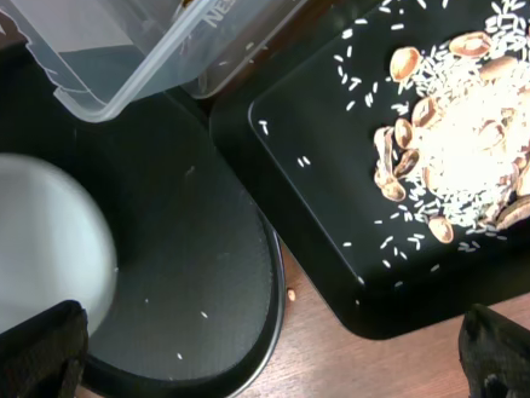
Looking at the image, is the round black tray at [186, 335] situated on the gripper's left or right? Left.
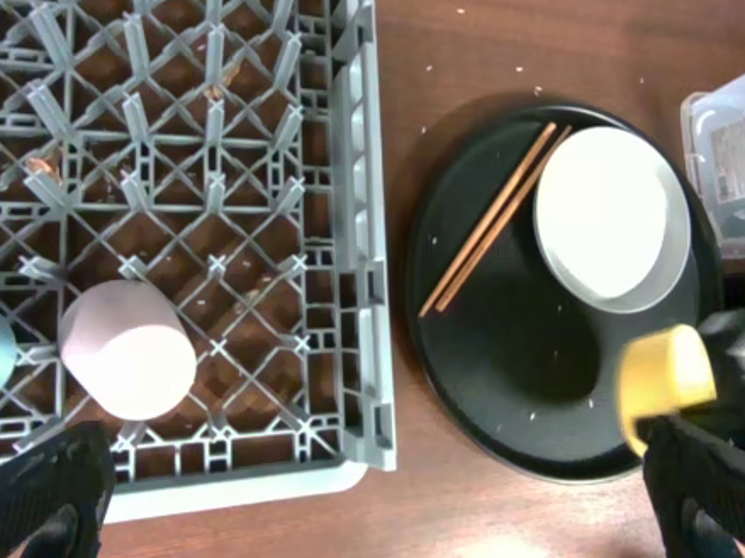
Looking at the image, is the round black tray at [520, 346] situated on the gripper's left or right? Right.
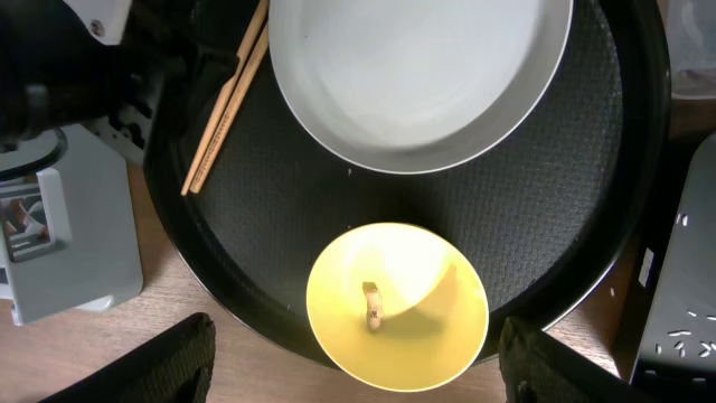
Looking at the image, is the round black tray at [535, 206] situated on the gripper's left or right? Right.
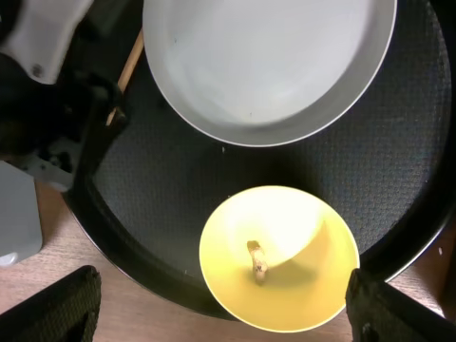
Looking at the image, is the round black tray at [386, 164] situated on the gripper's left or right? Right.
